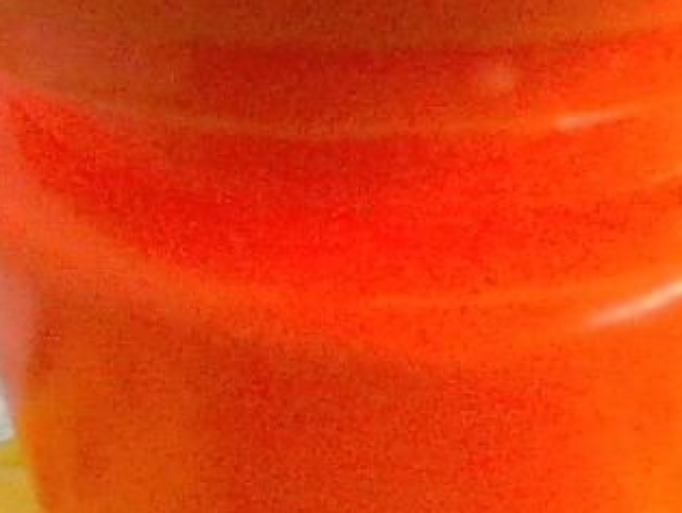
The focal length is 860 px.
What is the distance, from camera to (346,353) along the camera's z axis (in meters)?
0.04

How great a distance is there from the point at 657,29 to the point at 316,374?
2.5cm

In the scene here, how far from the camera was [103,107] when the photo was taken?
0.05 m

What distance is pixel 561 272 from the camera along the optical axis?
0.152 ft

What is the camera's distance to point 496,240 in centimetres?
4.7

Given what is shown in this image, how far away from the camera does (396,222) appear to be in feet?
0.15

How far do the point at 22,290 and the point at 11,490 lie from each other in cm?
3.0

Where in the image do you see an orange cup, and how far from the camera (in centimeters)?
[383, 283], 4.6 centimeters

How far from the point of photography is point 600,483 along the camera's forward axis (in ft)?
0.17

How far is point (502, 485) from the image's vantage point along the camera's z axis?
0.05 meters

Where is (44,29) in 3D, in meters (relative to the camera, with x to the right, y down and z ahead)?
(-0.015, -0.012, 0.043)

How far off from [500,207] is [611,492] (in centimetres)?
1.9

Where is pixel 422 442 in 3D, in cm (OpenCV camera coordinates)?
(0.4, 1.0, 4.8)

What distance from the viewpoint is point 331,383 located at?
4.6 cm
